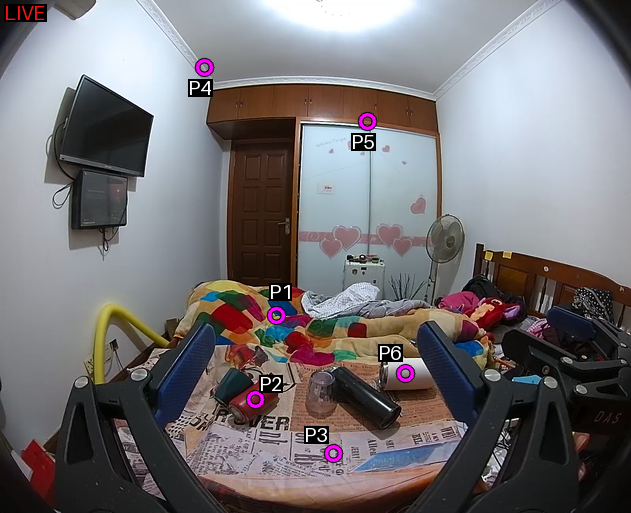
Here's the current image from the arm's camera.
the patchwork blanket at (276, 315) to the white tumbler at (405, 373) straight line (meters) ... 0.81
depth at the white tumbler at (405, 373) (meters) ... 0.50
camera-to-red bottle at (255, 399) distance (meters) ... 0.44
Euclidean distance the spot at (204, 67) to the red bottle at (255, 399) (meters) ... 2.75
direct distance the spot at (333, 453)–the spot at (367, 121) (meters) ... 2.64
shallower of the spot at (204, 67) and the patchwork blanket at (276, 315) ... patchwork blanket at (276, 315)
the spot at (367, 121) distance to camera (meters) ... 2.24
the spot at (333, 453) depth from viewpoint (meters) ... 0.35
